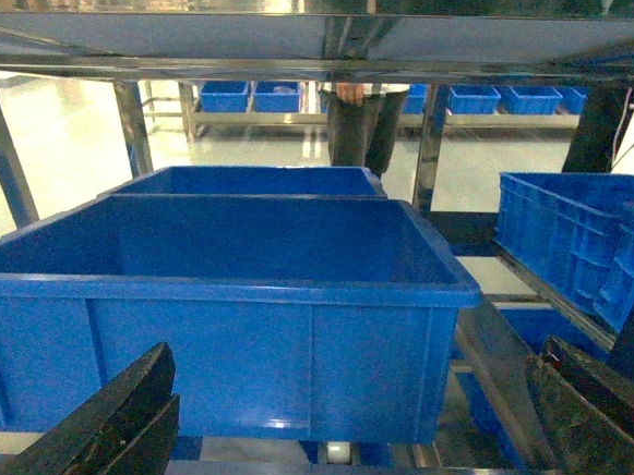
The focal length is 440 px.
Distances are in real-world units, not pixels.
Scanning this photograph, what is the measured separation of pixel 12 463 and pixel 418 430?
39.4cm

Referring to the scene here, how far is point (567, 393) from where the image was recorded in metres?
0.09

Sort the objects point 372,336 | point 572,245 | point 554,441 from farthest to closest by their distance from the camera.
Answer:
point 572,245 → point 372,336 → point 554,441

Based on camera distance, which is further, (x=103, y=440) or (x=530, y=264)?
(x=530, y=264)

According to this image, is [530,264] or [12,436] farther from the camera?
[530,264]

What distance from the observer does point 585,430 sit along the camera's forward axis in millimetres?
84

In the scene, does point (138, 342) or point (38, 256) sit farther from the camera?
point (38, 256)

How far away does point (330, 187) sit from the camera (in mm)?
992

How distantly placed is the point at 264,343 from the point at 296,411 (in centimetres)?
7.7

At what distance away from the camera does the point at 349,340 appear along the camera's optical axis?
373mm

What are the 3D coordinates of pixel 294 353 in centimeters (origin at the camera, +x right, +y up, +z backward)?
(-2.0, -10.0, -37.8)

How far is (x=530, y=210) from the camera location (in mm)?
872

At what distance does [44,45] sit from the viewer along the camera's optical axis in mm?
363

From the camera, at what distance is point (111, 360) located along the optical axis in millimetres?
391

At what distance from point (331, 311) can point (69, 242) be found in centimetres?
39.7

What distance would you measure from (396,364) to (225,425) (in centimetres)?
17.2

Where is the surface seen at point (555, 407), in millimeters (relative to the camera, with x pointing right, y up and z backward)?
(51, -37, -93)

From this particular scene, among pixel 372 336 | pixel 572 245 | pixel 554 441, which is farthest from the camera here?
pixel 572 245

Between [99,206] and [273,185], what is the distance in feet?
1.39

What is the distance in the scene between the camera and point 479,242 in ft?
3.43

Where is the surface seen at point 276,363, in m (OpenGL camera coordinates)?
(-0.036, -0.110, -0.383)

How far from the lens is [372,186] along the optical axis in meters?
0.80

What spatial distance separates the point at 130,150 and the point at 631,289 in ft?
3.12
